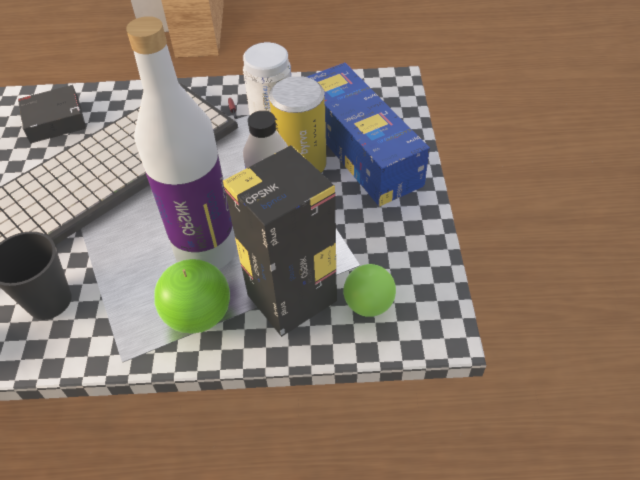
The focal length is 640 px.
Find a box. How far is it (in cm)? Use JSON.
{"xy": [371, 137], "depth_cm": 78.1}
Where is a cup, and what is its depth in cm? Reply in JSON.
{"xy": [25, 264], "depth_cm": 70.6}
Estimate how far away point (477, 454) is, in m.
1.447
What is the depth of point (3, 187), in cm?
82.1
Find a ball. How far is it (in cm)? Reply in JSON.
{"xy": [369, 290], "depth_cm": 66.0}
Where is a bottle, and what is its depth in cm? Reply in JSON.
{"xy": [179, 154], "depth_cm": 59.7}
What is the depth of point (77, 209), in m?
0.789
